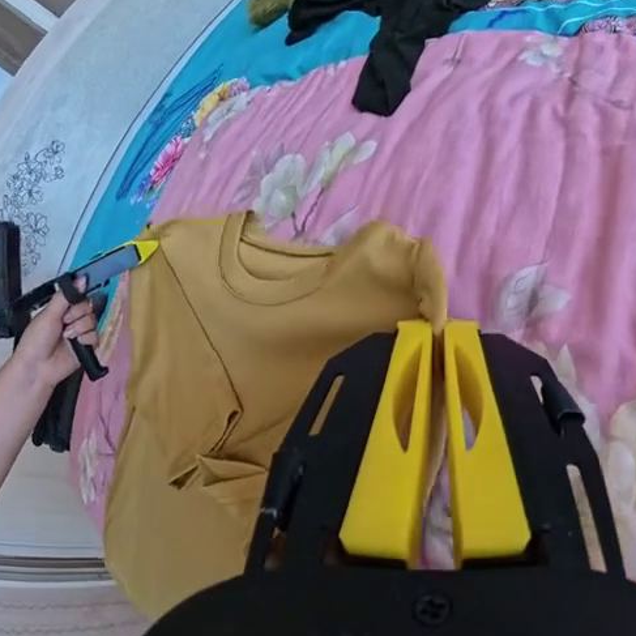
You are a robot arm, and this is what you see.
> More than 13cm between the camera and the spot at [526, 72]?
yes
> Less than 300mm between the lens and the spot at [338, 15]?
no
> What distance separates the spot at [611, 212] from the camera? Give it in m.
about 0.152m
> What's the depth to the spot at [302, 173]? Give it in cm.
about 35.3cm
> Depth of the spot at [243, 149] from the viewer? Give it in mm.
about 464mm
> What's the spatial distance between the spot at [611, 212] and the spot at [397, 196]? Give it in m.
about 0.151m
